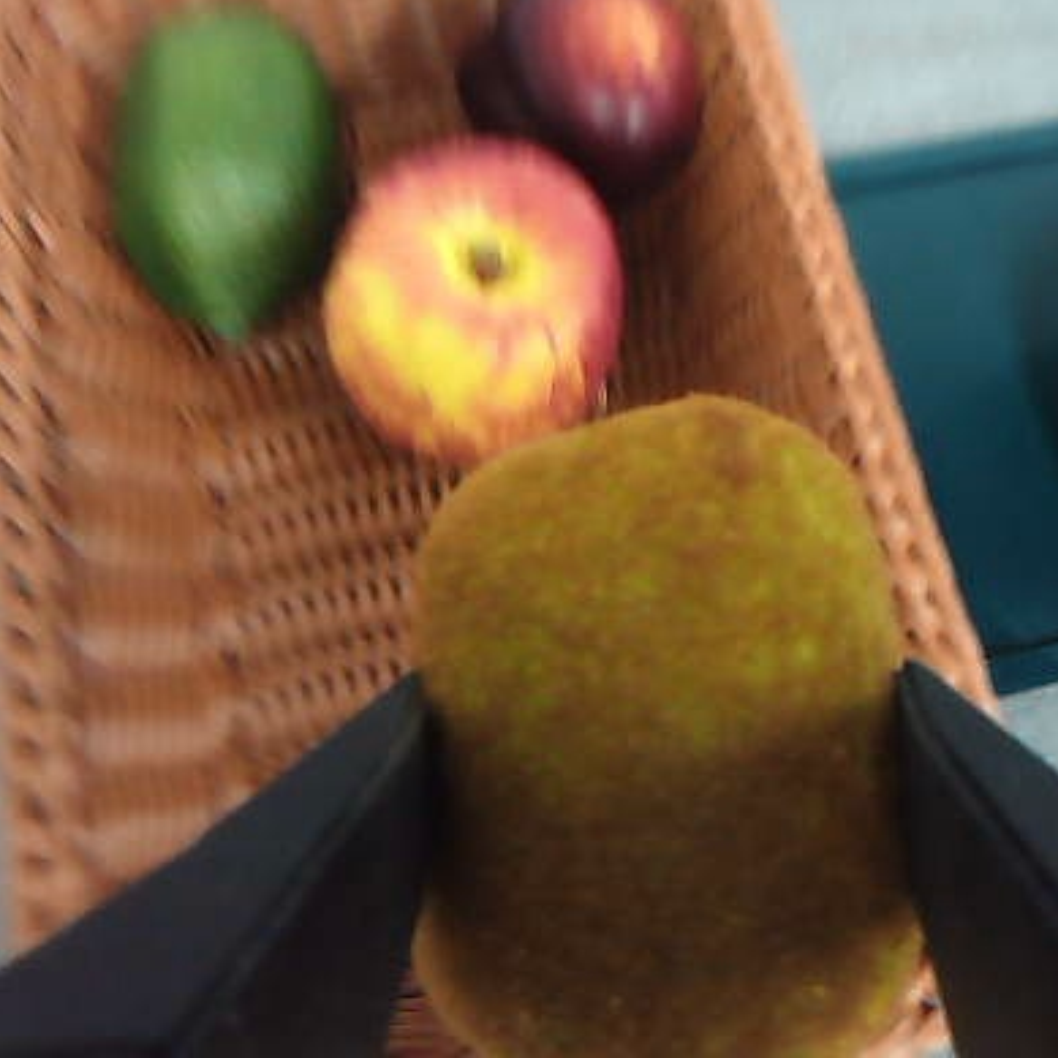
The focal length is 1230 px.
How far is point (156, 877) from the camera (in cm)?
8.5
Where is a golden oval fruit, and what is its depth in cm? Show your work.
Position in the image: (662, 705)
Edges: (441, 726), (885, 726)
Size in pixels = 885 - 441 = 444 px
Real size ≈ 4.1 cm
Distance from the camera = focal length * real size / size in pixels = 1230 * 4.1 / 444 = 11.4 cm
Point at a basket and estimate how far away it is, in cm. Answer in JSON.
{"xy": [82, 569], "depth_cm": 26.4}
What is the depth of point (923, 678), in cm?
11.7
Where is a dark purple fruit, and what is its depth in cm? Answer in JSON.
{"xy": [596, 61], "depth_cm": 29.6}
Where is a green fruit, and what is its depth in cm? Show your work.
Position in the image: (224, 159)
Edges: (229, 4), (229, 338)
Size in pixels = 338 - 4 = 334 px
Real size ≈ 8.1 cm
Distance from the camera = focal length * real size / size in pixels = 1230 * 8.1 / 334 = 29.8 cm
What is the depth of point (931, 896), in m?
0.107
